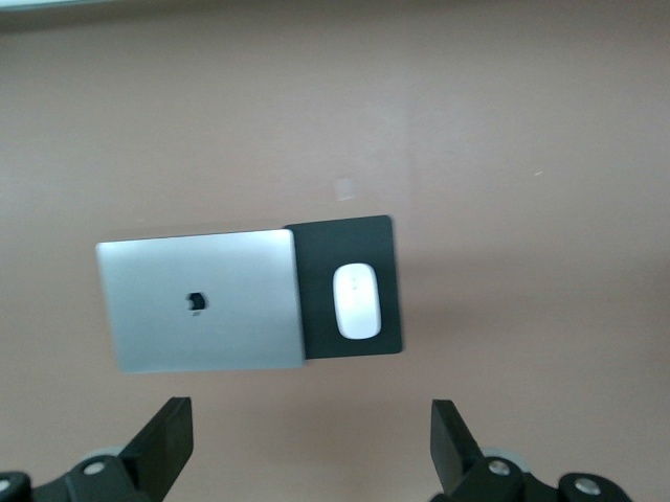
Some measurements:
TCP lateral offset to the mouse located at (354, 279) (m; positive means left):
-0.03
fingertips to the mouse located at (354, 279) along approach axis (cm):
43
